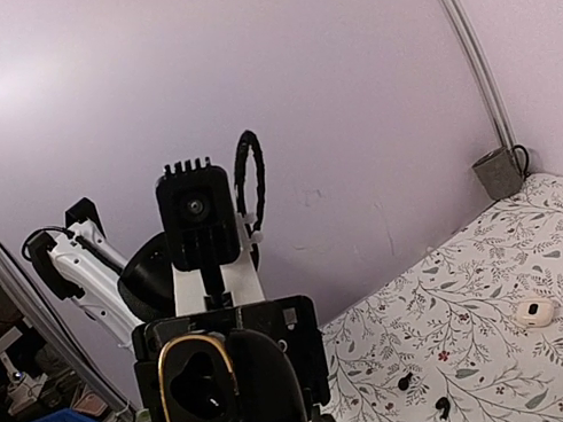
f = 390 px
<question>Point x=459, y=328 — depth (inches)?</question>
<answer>20.4 inches.</answer>
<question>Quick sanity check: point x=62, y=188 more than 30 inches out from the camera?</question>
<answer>No.</answer>
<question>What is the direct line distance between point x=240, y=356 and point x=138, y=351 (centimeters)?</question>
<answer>13.1 centimeters.</answer>
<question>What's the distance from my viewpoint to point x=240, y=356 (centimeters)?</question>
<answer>9.1 centimeters.</answer>
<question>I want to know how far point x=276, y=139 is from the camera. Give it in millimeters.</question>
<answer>690 millimeters.</answer>
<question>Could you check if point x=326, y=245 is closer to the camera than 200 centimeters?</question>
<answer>Yes.</answer>
